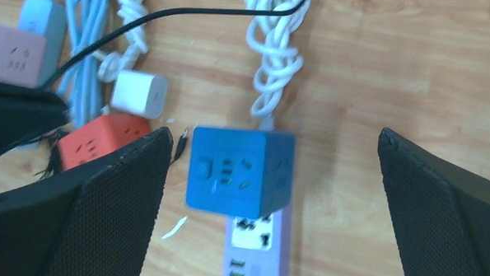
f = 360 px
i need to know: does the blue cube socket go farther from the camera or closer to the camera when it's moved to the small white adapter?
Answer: farther
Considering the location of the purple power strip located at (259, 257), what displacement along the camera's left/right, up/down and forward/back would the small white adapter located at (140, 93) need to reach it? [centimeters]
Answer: right: 12, down: 13 and back: 6
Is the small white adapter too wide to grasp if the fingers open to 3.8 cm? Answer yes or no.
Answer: Yes
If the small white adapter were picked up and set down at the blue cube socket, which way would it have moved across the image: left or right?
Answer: right
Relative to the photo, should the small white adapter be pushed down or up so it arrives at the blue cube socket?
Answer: down
